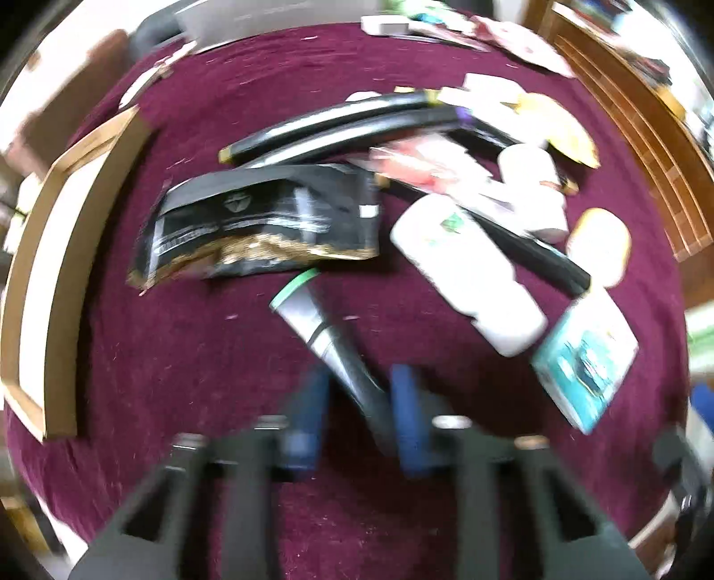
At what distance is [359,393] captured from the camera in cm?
10.8

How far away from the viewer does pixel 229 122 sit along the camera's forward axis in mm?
181

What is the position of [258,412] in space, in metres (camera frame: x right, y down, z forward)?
(-0.049, 0.055, 0.121)

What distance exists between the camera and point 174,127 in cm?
18.6

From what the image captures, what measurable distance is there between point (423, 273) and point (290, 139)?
10.5 cm

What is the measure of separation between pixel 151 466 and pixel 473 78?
1.271ft

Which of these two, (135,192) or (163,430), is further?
(135,192)

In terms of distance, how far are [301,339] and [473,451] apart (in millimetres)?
94

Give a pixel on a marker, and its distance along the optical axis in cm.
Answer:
(330, 344), 11.8 cm

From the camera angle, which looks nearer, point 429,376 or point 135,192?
point 429,376

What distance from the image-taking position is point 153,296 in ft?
0.450

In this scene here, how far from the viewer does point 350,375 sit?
11.1 cm

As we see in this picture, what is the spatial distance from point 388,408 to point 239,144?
15.6 centimetres

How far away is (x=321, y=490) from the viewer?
0.110m

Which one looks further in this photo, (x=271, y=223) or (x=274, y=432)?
(x=271, y=223)

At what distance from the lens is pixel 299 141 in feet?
0.420

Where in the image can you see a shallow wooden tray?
(63, 250)

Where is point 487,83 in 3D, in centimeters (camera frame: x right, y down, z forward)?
(11.6, -19.5, 16.6)

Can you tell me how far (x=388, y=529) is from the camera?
103mm
